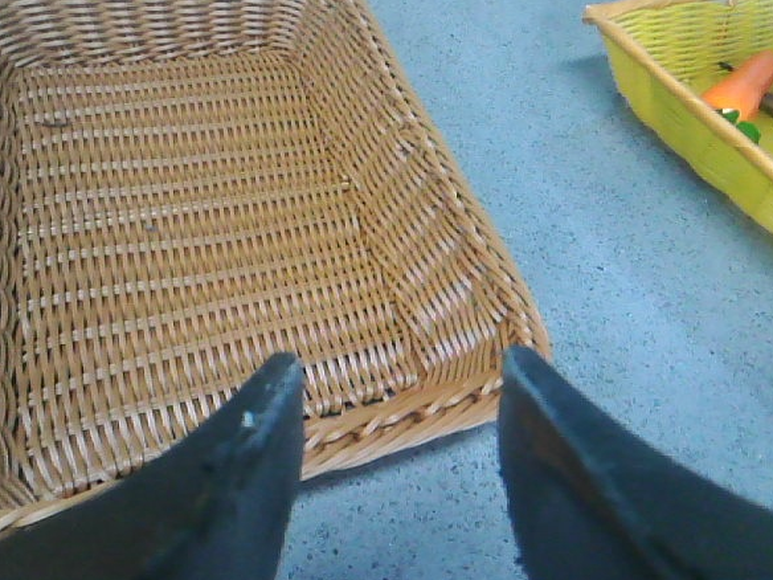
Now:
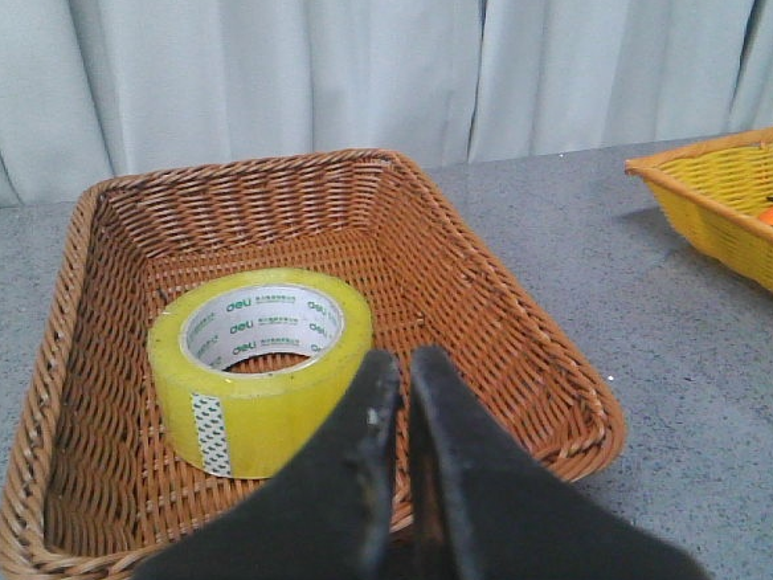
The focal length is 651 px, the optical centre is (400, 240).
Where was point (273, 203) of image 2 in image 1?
[175, 10]
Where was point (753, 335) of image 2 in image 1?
[672, 222]
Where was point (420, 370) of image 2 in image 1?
on the gripper
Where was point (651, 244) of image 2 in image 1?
[593, 102]
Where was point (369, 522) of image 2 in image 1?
on the gripper
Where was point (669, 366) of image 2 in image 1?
[587, 251]
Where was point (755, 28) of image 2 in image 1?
out of view
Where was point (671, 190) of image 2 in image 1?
[629, 53]
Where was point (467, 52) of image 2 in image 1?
out of view
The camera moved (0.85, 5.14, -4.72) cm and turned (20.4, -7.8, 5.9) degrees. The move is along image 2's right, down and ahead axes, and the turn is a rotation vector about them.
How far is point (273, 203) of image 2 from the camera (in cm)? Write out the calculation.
In image 1: (175, 10)
Lens distortion: small
Without the rotation = (175, 10) rotated by (-20.4, 7.8, -5.9) degrees = (271, 272)
Shift in y = 272 − 203 = 69 px
Pixels from centre = 272 − 240 = 32 px
Depth = (focal length × move down − pixels from centre × move ahead) / shift = (651 × 5.14 − 32 × (-4.72)) / 69 = (3346.14 − (-151.04)) / 69 = 3497.18 / 69 = 50.7 cm
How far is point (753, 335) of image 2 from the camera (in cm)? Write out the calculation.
In image 1: (672, 222)
Lens distortion: small
Without the rotation = (672, 222) rotated by (-20.4, 7.8, -5.9) degrees = (810, 432)
Shift in y = 432 − 335 = 97 px
Pixels from centre = 432 − 240 = 192 px
Depth = (focal length × move down − pixels from centre × move ahead) / shift = (651 × 5.14 − 192 × (-4.72)) / 97 = (3346.14 − (-906.24)) / 97 = 4252.38 / 97 = 43.8 cm
